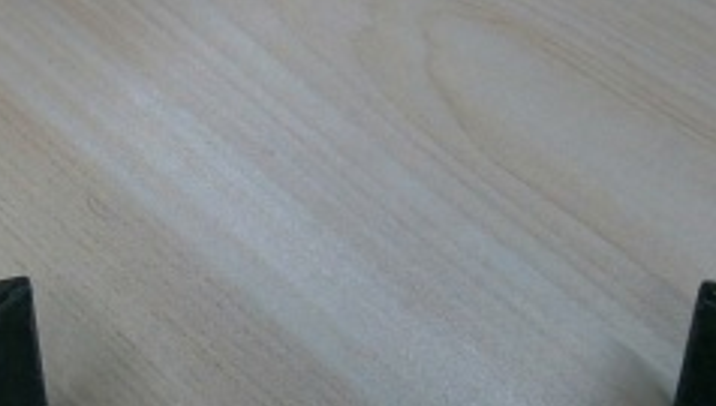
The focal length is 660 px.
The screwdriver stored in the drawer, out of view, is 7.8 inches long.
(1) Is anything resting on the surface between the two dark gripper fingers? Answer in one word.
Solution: No
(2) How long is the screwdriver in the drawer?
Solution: The screwdriver in the drawer is 7.8 inches long.
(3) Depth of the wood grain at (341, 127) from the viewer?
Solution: Close to 127 mm.
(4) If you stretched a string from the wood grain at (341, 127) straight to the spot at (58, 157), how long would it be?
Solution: They're about 54 mm apart.
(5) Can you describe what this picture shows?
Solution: A bare, light-coloured wood-grain surface is seen from a gripper's camera, with a dark gripper finger poking in at each lower corner.
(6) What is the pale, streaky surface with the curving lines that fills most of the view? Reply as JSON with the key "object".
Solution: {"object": "wood-grain surface"}
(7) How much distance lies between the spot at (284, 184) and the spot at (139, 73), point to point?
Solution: Somewhere around 40 mm.
